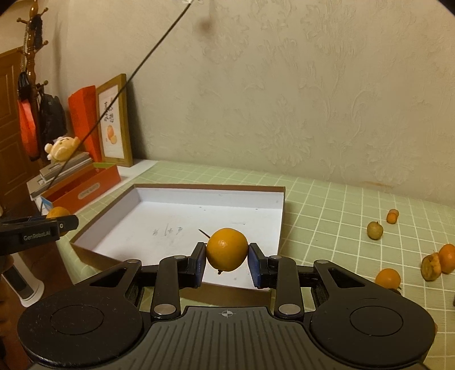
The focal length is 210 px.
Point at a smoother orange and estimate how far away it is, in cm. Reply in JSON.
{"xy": [226, 251], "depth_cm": 13.0}
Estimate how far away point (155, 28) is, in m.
0.47
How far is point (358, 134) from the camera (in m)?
0.37
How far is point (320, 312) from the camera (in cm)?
5.3
